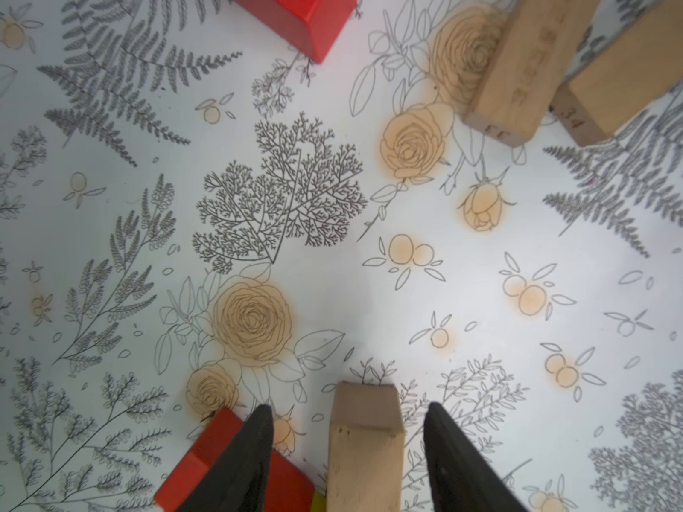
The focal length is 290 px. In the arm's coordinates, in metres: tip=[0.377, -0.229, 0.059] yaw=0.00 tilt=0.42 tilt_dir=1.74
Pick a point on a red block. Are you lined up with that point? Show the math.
Red block: at (307, 22)
Going straight down, the gripper lands at: (350, 361)
Offset right in the image ≈ -0.013 m
Offset up in the image ≈ 0.124 m
Image right, in the arm's axes = (cos(yaw), sin(yaw)) = (cos(0.00), sin(0.00)) = (1.000, 0.000)
Image up, in the arm's axes = (-sin(yaw), cos(yaw)) = (0.000, 1.000)
Move = offset right * image right + offset up * image up = -0.013 * (1.000, 0.000) + 0.124 * (0.000, 1.000) = (-0.013, 0.124) m
Goal = tip + move = (0.377, -0.229) + (-0.013, 0.124) = (0.364, -0.105) m
Distance to move = sqrt((-0.013)^2 + 0.124^2) = 0.125 m
Lined up (within 0.02 m)? 0.125 >= 0.02, so no
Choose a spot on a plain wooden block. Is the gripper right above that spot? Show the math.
Plain wooden block: at (679, 30)
Going straight down, the gripper lands at: (350, 361)
Offset right in the image ≈ 0.116 m
Offset up in the image ≈ 0.123 m
Image right, in the arm's axes = (cos(yaw), sin(yaw)) = (cos(0.00), sin(0.00)) = (1.000, 0.000)
Image up, in the arm's axes = (-sin(yaw), cos(yaw)) = (0.000, 1.000)
Move = offset right * image right + offset up * image up = 0.116 * (1.000, 0.000) + 0.123 * (0.000, 1.000) = (0.116, 0.123) m
Goal = tip + move = (0.377, -0.229) + (0.116, 0.123) = (0.493, -0.106) m
Distance to move = sqrt(0.116^2 + 0.123^2) = 0.169 m
Lined up (within 0.02 m)? 0.169 >= 0.02, so no
